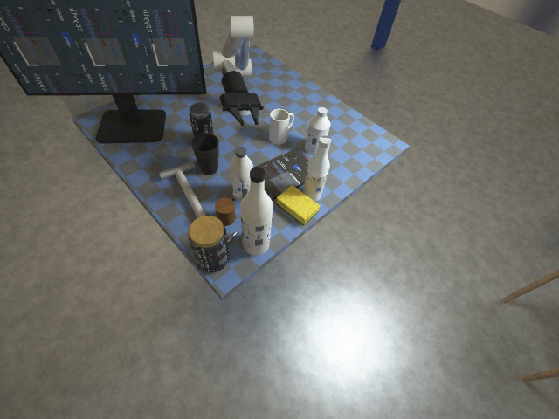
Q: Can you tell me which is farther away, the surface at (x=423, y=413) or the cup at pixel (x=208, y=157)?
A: The surface at (x=423, y=413) is deeper.
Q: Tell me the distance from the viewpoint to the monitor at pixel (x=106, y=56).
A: Around 3.0 feet.
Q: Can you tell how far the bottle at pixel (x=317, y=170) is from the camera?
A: Close to 2.8 feet.
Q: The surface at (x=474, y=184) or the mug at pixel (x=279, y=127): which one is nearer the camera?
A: The mug at pixel (x=279, y=127), I think.
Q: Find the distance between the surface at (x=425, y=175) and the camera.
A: Its depth is about 7.2 feet.
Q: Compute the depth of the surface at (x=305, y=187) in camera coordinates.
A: About 3.1 feet.
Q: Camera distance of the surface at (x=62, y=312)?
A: 4.9 feet from the camera.
